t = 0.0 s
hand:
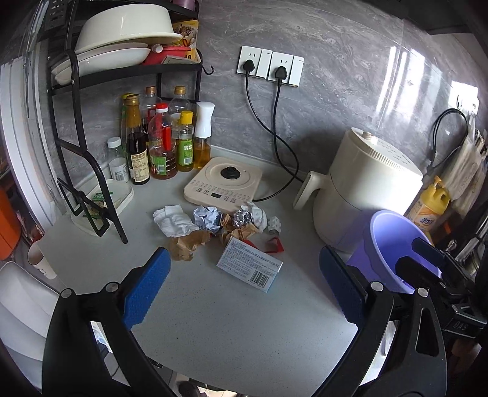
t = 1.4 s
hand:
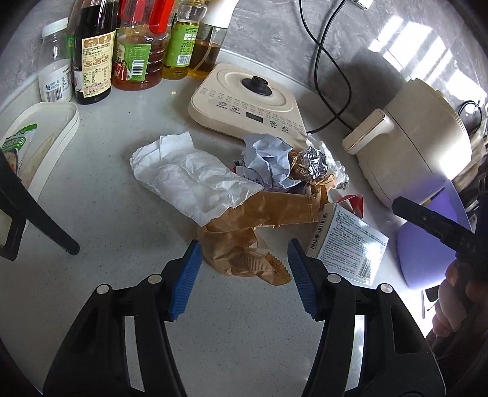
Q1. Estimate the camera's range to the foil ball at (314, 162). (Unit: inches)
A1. It's 8.5 inches away.

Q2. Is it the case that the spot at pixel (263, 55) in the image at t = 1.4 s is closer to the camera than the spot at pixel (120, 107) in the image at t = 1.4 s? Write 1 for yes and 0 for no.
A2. 0

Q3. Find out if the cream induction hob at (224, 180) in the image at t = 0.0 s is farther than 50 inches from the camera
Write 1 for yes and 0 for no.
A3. 0

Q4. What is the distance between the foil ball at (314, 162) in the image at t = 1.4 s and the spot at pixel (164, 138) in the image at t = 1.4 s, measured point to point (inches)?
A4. The distance is about 6.7 inches.

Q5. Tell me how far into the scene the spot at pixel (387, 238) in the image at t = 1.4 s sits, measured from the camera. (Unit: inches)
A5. Depth: 7.0 inches.

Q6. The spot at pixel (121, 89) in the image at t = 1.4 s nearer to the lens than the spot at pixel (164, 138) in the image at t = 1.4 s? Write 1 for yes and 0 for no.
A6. 0

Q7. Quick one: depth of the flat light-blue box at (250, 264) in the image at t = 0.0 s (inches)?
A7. 12.6 inches from the camera.

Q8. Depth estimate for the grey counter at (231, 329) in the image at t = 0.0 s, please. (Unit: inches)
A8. Maybe 9.9 inches.

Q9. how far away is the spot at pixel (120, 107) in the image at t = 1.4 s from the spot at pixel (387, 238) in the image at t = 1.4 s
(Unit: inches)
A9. Close to 15.0 inches.

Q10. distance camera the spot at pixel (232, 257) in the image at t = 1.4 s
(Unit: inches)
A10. 4.8 inches or so.

